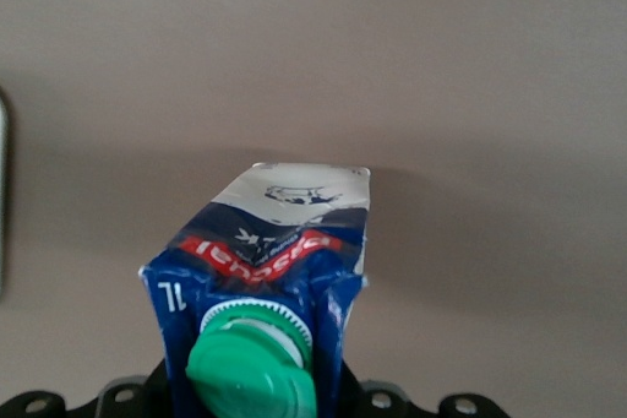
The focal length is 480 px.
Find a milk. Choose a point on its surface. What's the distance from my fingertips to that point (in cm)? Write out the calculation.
Where the fingertips would meet: at (260, 358), depth ≈ 16.4 cm
Milk: at (276, 245), depth ≈ 13.8 cm
Forward = object depth - fingertip depth = 13.8 - 16.4 = -2.6 cm
Right of the fingertips ≈ 0.6 cm
Down from the fingertips ≈ -4.2 cm
Straight-line distance = √(forward² + right² + down²) = √((-2.6)² + 0.6² + (-4.2)²) = 5.0 cm
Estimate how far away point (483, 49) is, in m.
0.341
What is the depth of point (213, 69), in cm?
36.1
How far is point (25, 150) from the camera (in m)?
0.392
